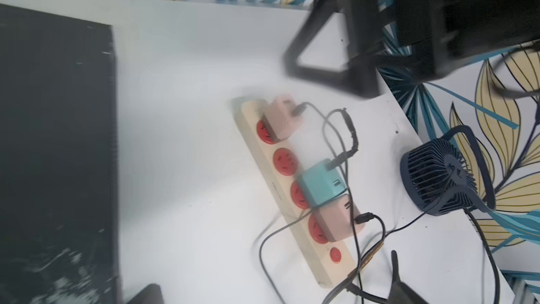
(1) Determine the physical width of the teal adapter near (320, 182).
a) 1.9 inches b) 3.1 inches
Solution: a) 1.9 inches
